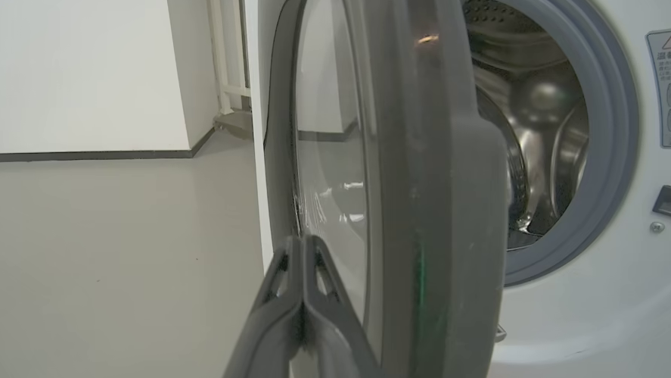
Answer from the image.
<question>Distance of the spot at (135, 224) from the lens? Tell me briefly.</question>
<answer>From the viewpoint of this photo, the spot at (135, 224) is 111.8 cm away.</answer>
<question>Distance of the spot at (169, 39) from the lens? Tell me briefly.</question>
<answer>From the viewpoint of this photo, the spot at (169, 39) is 153.2 cm away.</answer>
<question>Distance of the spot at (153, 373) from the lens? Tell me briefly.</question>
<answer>From the viewpoint of this photo, the spot at (153, 373) is 63.8 cm away.</answer>
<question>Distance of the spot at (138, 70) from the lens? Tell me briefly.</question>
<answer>From the viewpoint of this photo, the spot at (138, 70) is 156.5 cm away.</answer>
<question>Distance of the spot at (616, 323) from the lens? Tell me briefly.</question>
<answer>From the viewpoint of this photo, the spot at (616, 323) is 32.8 cm away.</answer>
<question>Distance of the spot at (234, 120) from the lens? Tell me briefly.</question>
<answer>From the viewpoint of this photo, the spot at (234, 120) is 194.0 cm away.</answer>
